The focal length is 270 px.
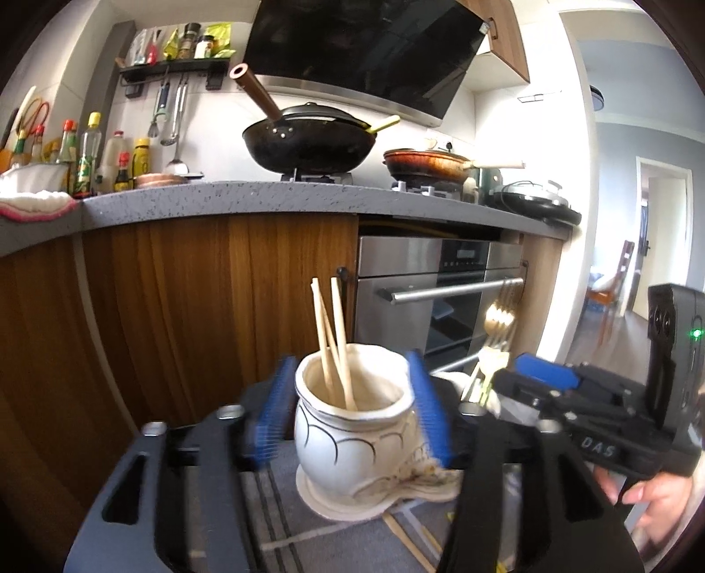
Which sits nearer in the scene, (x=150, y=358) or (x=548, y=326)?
(x=150, y=358)

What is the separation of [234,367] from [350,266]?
269 mm

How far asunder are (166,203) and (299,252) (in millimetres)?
219

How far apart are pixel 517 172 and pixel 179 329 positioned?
143.0 centimetres

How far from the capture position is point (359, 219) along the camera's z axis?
472 millimetres

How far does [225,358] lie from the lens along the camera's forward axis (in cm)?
41.2

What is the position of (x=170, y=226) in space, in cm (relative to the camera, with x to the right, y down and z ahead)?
(-25.9, -9.2, 31.4)

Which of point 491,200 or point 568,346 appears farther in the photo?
point 568,346

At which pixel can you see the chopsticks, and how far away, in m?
(328, 340), 0.199 m

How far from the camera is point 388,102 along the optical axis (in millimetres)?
909

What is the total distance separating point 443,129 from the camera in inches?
44.64

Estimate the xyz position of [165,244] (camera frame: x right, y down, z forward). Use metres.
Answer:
(-0.268, -0.067, 0.317)

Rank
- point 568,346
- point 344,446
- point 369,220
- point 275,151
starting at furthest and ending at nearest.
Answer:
point 568,346, point 275,151, point 369,220, point 344,446

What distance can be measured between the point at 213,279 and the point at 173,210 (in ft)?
0.40

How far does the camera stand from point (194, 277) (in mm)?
353

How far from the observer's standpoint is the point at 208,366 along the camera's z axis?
40.0cm

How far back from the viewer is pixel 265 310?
1.385ft

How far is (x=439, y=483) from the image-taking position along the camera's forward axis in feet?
0.59
